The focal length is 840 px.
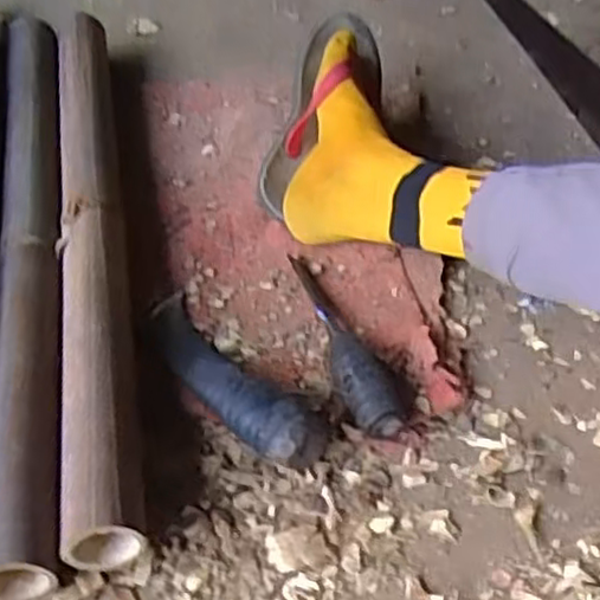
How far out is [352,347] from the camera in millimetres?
598

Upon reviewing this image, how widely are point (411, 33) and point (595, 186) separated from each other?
1.619 feet

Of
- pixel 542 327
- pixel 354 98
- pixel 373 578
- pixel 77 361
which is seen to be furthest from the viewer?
pixel 354 98

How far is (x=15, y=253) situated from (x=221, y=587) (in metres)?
0.299

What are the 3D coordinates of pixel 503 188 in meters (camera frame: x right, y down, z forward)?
(0.144, -0.078, 0.588)

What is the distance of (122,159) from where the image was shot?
30.30 inches

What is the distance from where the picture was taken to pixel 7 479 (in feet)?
1.721

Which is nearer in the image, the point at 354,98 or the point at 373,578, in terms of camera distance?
the point at 373,578

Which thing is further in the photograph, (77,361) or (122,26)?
(122,26)

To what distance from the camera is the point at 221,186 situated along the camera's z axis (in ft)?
2.554

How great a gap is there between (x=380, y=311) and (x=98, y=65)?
42.5 cm

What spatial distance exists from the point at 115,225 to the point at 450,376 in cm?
29.5

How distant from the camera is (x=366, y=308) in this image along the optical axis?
673 millimetres

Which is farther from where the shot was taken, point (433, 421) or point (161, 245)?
point (161, 245)

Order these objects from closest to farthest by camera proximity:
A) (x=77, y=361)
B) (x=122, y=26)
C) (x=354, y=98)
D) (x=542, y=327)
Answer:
(x=77, y=361), (x=542, y=327), (x=354, y=98), (x=122, y=26)

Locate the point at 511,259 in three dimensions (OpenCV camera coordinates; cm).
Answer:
(15.2, -2.9, 59.5)

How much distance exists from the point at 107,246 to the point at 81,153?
12.4 centimetres

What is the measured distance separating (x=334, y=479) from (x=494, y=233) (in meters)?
0.207

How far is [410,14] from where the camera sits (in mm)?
1010

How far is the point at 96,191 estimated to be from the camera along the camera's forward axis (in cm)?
70.2

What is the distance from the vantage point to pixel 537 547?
0.532 metres

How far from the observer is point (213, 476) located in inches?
22.58

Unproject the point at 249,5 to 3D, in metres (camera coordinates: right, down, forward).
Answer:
(-0.062, -0.361, 1.036)
